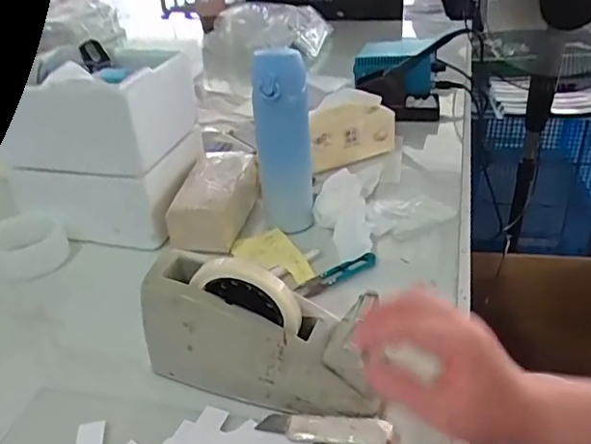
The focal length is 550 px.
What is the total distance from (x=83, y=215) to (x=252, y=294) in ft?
1.031

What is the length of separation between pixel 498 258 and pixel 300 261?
1.752ft

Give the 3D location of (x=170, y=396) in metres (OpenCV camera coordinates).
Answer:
(-0.113, 0.157, 0.496)

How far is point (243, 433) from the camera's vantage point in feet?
1.468

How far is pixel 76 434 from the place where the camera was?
0.456 meters

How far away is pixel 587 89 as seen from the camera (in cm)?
140.5

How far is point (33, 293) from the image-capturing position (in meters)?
0.655

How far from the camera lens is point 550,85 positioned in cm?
129.4

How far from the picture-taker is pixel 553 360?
104.1 cm

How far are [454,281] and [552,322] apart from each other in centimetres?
52.8

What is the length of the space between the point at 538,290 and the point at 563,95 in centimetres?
64.1

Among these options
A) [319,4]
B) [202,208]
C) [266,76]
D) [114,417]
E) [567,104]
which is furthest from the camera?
[319,4]

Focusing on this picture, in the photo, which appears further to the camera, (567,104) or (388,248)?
(567,104)

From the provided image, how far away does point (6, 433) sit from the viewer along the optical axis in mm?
464

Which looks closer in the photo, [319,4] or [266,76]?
[266,76]

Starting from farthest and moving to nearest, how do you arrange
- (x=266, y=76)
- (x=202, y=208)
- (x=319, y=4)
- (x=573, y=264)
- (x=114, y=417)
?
(x=319, y=4) → (x=573, y=264) → (x=202, y=208) → (x=266, y=76) → (x=114, y=417)

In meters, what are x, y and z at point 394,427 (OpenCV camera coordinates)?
(0.077, 0.160, 0.430)

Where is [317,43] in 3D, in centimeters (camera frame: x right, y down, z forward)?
(5.3, -42.7, 132.4)

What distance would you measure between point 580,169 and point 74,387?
5.539ft

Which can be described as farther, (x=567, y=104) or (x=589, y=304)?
(x=567, y=104)

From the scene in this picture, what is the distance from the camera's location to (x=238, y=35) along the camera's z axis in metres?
1.335

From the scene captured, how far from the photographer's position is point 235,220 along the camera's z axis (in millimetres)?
678
